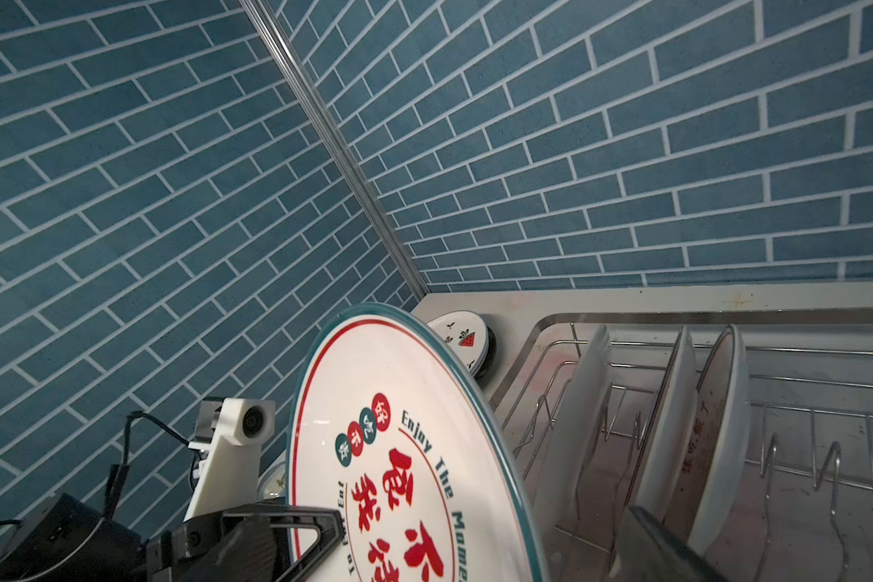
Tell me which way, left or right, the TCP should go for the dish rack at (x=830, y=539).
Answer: Going by the photo, right.
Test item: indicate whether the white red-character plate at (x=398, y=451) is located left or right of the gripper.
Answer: Should be left.
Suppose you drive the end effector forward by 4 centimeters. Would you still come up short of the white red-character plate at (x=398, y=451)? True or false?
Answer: true
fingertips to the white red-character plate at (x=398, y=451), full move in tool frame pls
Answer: It's 1.9 centimeters to the left, 4.2 centimeters down and 6.8 centimeters forward in the gripper's frame.
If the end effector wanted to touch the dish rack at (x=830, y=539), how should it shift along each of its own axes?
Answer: Measured from the fingertips in the end effector's frame, the dish rack at (x=830, y=539) lies 29.0 centimeters to the right, 16.4 centimeters down and 10.4 centimeters forward.
